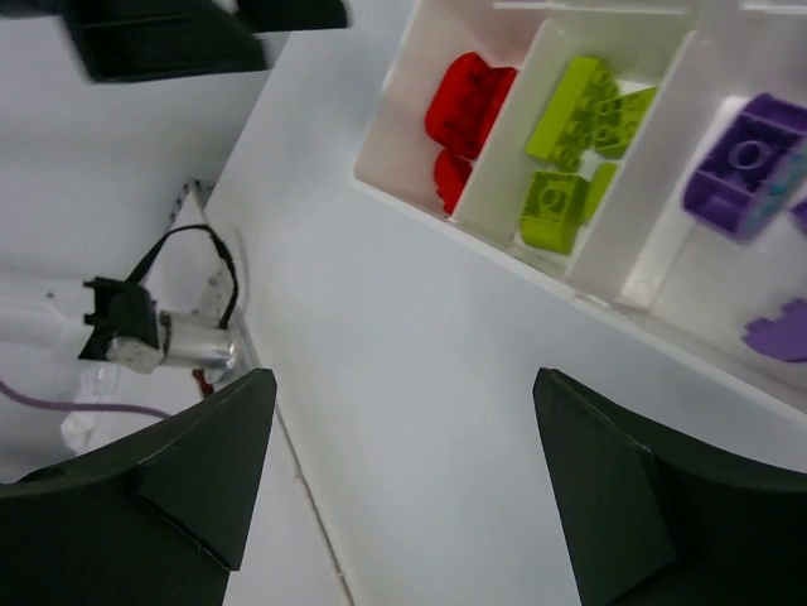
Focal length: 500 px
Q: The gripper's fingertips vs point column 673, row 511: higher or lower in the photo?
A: Higher.
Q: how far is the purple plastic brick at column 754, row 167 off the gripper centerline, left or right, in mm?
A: 155 millimetres right.
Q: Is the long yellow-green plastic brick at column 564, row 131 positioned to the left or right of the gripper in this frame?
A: Right.
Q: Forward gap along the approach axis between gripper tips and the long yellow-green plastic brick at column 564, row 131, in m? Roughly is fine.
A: 0.19 metres.
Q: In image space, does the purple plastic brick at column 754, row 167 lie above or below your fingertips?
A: Above.
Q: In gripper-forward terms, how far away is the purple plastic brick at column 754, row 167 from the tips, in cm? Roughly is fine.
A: 11 centimetres.
